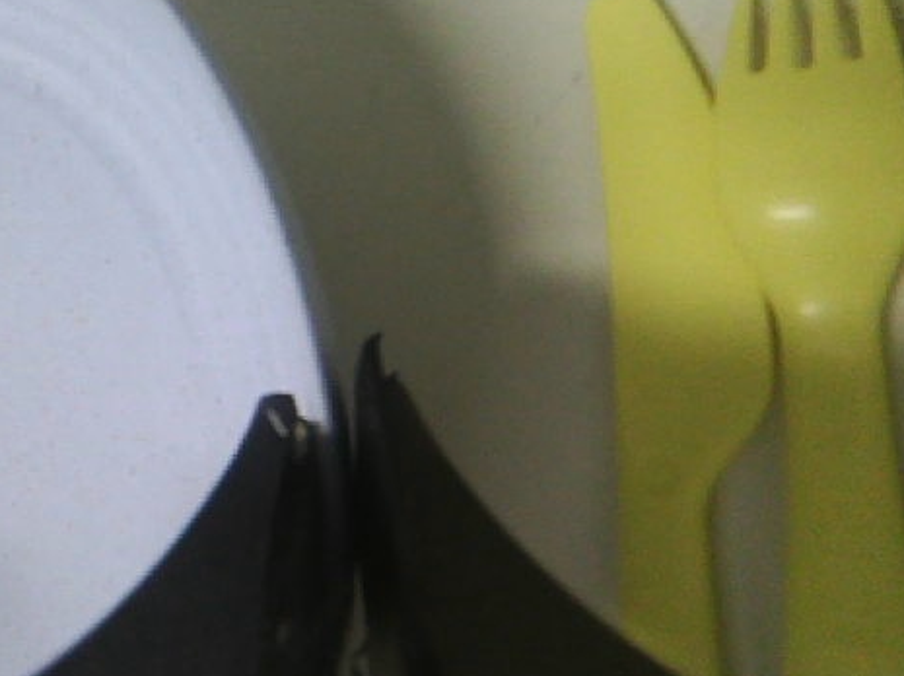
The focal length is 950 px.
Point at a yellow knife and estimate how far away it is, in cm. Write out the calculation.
Location: (673, 321)
Edge pixels: (612, 339), (767, 330)
Apparent size = √((767 − 612)² + (339 − 330)²) = 155 px
Physical size ≈ 2.1 cm
Depth = focal length × physical size / apparent size = 950 × 2.1 / 155 = 12.9 cm
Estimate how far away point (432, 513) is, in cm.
8.4
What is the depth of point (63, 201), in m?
0.167
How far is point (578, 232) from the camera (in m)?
0.154
